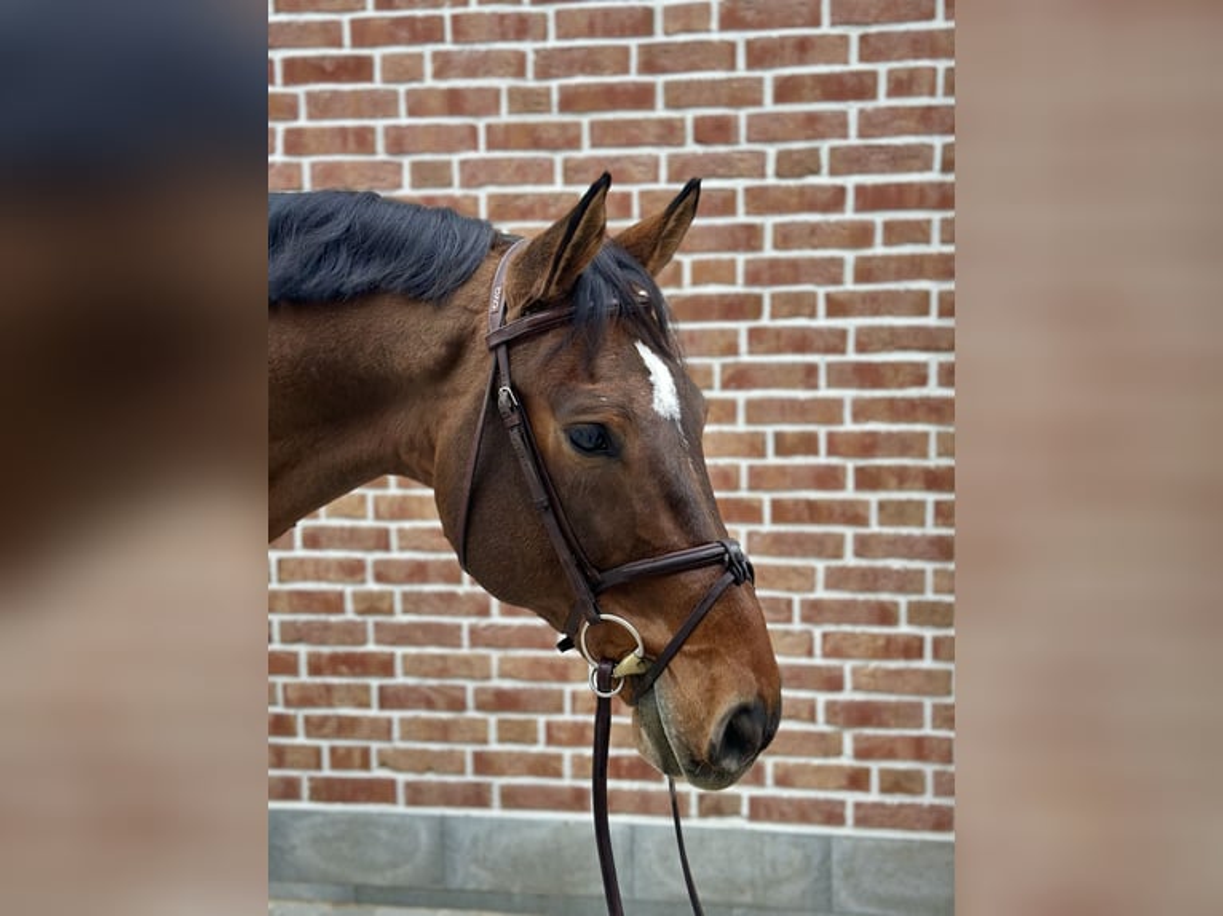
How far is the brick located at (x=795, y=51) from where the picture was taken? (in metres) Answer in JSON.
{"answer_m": 2.75}

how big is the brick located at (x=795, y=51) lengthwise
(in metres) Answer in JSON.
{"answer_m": 0.19}

